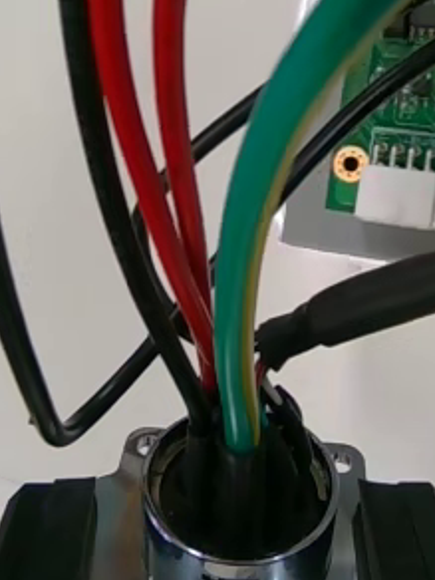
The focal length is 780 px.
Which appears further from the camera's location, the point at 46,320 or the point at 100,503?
the point at 46,320

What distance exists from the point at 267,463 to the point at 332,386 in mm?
239

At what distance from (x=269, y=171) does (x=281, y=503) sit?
0.170 ft

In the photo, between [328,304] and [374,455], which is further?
[374,455]

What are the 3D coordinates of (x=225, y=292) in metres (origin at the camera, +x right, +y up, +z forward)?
(0.001, 0.000, 0.080)

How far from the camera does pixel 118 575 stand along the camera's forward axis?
10.4 cm

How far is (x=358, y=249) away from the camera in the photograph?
0.637 ft

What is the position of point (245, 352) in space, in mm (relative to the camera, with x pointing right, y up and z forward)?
(3, -6, 87)

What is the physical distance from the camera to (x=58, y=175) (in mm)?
386

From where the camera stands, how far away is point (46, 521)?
102 mm

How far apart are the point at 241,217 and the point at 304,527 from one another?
1.93 inches

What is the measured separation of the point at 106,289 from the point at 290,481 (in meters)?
0.28

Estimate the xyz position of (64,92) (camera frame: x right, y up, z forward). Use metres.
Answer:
(-0.077, 0.100, 0.387)

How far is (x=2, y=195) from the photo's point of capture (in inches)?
15.58

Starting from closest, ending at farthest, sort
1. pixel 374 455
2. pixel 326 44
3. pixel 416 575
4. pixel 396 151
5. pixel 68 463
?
pixel 326 44, pixel 416 575, pixel 396 151, pixel 374 455, pixel 68 463

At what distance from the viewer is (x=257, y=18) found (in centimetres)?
35.8

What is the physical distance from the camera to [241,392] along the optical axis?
9.2 cm

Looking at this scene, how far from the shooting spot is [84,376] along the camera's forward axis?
0.38m

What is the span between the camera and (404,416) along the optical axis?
32.7 centimetres

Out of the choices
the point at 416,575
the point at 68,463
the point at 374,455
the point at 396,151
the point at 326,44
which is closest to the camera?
the point at 326,44

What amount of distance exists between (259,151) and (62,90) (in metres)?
0.34

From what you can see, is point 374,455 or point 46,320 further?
point 46,320

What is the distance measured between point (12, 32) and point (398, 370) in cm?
25.8
